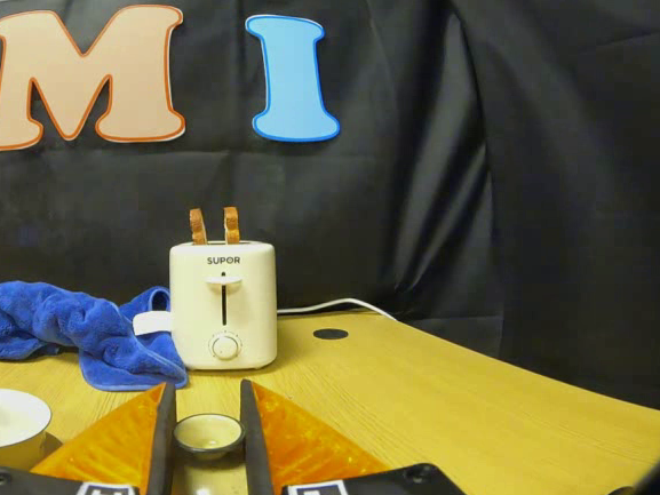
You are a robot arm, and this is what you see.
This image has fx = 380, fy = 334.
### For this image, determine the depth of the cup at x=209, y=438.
approximately 4.3 inches

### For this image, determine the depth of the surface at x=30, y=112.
approximately 17.6 inches

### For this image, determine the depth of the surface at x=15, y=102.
approximately 16.8 inches

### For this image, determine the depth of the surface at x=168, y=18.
approximately 21.3 inches

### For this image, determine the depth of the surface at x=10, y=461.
approximately 4.4 inches

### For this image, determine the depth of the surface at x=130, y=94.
approximately 21.0 inches

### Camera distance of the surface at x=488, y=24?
approximately 25.1 inches

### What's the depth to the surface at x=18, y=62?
approximately 16.2 inches

